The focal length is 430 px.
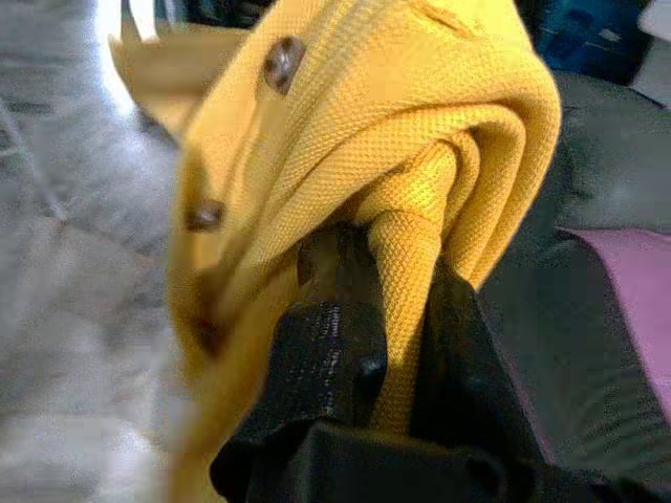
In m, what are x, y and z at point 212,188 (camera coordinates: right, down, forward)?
(-0.034, -0.016, 0.115)

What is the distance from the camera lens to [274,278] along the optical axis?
0.100 metres

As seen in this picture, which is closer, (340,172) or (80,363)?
(340,172)

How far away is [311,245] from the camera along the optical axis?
0.278ft

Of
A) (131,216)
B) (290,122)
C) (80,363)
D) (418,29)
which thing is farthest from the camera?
(131,216)

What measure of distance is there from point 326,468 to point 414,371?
2.0 centimetres

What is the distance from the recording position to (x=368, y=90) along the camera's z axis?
73 millimetres

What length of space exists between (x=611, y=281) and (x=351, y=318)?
2.072ft

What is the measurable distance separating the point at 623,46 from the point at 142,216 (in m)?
1.156

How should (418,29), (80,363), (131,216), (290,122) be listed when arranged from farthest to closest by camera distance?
(131,216) > (80,363) > (290,122) > (418,29)

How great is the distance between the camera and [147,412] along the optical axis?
0.775 meters

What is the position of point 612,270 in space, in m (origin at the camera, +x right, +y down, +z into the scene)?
(0.374, 0.033, 0.574)

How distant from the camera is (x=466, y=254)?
97 mm

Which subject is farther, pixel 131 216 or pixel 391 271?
pixel 131 216

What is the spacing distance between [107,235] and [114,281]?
0.154 m

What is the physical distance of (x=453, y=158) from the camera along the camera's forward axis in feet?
0.270

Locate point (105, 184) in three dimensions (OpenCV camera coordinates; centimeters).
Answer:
(-63.4, -16.8, 116.1)

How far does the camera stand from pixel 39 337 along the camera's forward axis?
838mm

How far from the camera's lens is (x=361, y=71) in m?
0.073

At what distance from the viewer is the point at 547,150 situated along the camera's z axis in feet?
0.283

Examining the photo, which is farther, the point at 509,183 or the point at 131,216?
the point at 131,216
